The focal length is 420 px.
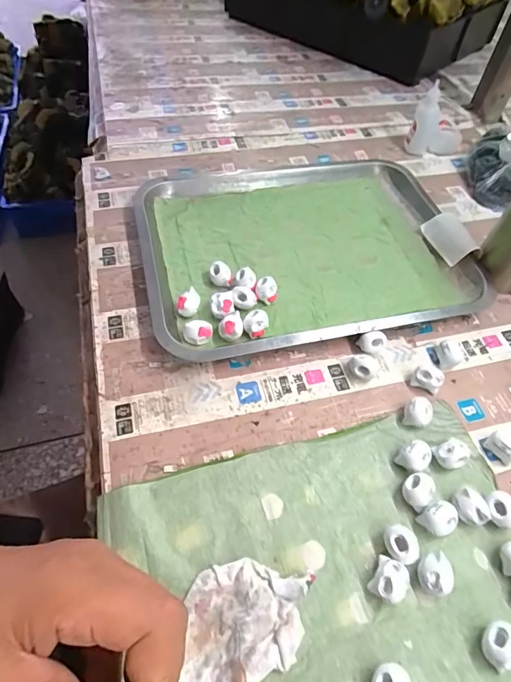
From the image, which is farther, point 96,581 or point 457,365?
point 457,365

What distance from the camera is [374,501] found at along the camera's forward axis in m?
0.322

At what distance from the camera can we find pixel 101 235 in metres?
0.473

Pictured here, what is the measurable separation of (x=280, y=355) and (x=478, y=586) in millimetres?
230

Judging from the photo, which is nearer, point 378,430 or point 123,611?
point 123,611

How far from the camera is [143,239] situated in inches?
18.35

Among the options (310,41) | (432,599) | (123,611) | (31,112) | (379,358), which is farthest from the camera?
(31,112)

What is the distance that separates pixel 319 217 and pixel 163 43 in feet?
2.023

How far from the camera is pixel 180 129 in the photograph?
0.618 meters

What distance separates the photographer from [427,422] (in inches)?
13.85

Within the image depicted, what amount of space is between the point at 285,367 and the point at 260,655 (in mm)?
214

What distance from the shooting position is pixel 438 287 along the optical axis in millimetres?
456

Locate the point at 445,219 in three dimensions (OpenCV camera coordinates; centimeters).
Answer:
(22.3, -14.3, 49.1)

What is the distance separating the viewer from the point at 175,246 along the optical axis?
463mm

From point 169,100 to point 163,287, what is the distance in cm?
41.7

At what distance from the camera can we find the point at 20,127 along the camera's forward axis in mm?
1587

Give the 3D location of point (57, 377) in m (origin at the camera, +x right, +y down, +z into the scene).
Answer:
(-0.572, 0.105, 1.205)

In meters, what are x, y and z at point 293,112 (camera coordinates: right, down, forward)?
(0.062, -0.367, 0.672)

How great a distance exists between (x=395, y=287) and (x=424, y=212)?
13.0 cm

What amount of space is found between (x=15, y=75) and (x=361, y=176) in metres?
2.395

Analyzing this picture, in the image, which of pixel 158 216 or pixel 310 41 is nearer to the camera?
pixel 158 216

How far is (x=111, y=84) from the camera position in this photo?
70.8 centimetres

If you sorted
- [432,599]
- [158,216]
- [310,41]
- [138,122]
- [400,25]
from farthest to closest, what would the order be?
[310,41] → [400,25] → [138,122] → [158,216] → [432,599]
